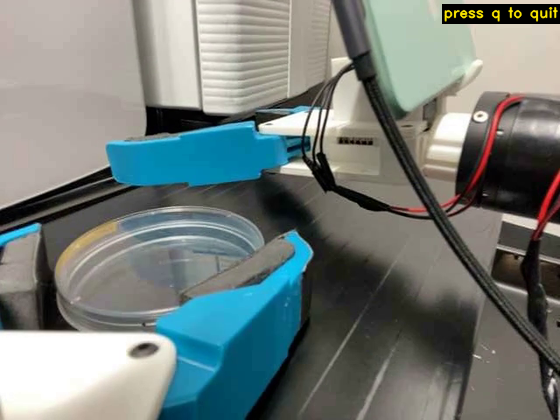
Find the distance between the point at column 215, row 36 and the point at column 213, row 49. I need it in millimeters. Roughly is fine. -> 15 mm.
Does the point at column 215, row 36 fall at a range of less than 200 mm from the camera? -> No.
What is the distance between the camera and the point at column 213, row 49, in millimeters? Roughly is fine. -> 482 mm.
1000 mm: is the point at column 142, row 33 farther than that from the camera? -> No.
